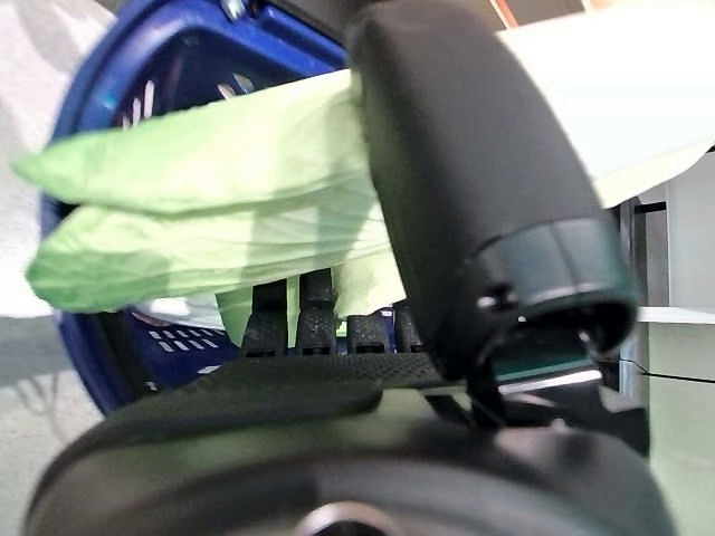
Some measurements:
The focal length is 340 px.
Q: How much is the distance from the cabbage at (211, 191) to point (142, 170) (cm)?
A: 2.5 cm
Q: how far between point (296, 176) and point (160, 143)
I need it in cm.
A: 5.0 cm
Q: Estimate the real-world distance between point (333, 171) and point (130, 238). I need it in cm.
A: 7.1 cm
